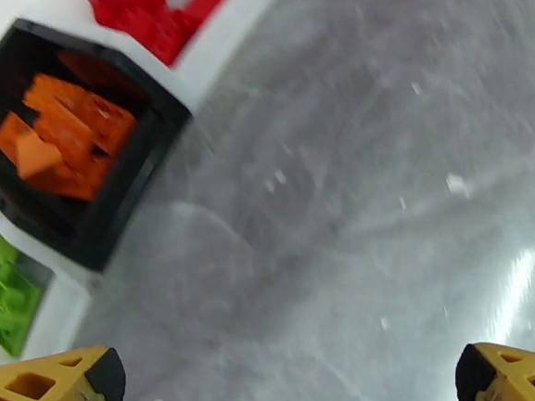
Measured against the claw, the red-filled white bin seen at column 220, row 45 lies left.
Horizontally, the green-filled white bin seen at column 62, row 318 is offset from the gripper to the left.
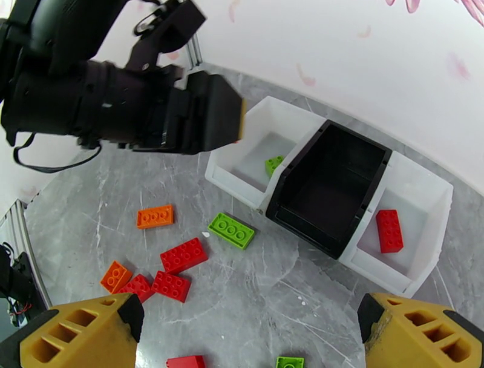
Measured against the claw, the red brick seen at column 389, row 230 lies right.
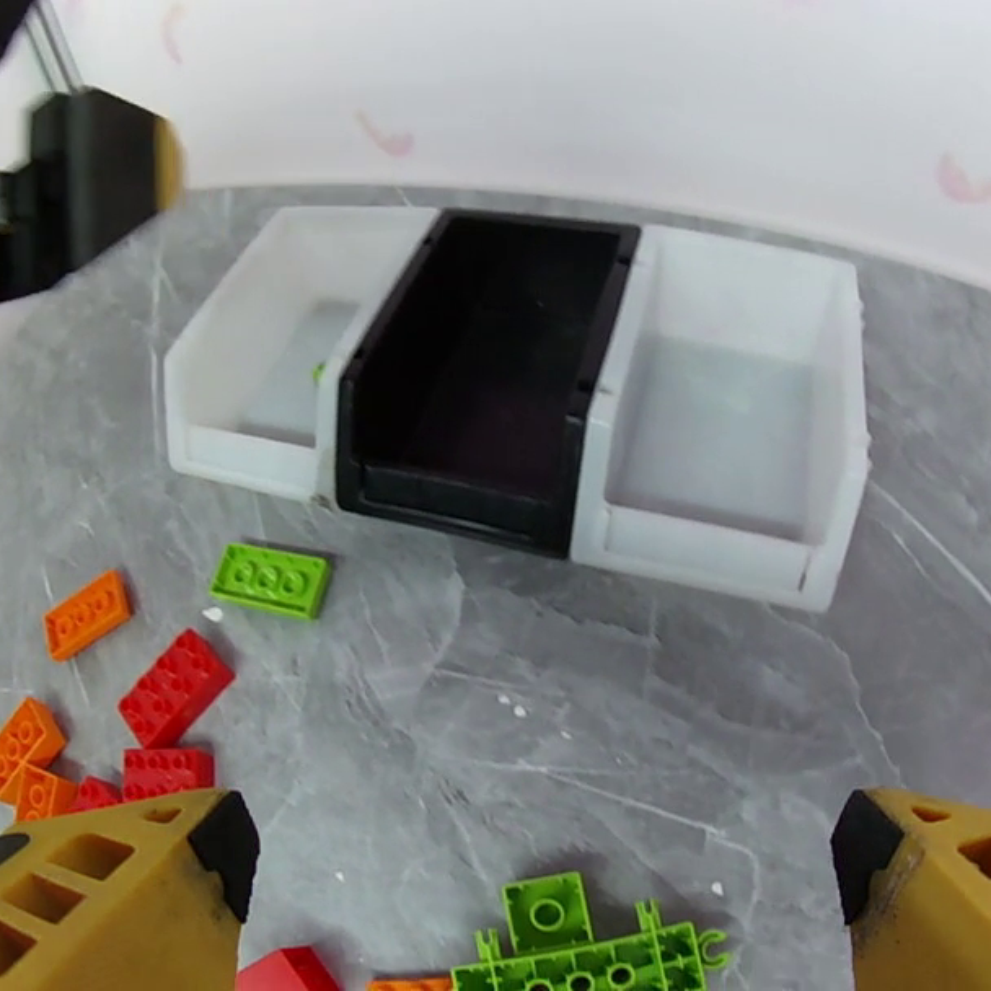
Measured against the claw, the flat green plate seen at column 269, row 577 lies left.
